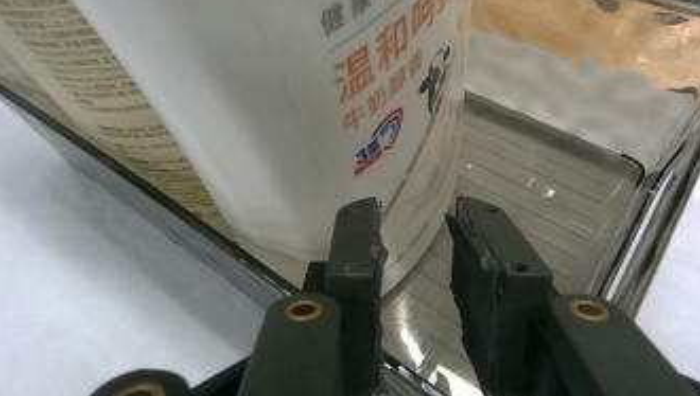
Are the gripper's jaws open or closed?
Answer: Open, with a gap between them
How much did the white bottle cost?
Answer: The photo can't tell us what the white bottle cost.
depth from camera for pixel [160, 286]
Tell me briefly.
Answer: Looks like 205 millimetres.
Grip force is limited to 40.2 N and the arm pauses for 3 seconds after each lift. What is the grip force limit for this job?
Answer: The grip force limit is 40.2 N.
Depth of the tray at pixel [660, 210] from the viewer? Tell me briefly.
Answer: About 116 millimetres.
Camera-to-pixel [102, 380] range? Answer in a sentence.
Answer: That's 186 millimetres.
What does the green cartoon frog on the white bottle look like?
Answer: The cartoon animal on the white bottle is a black and white cow, not a green frog.
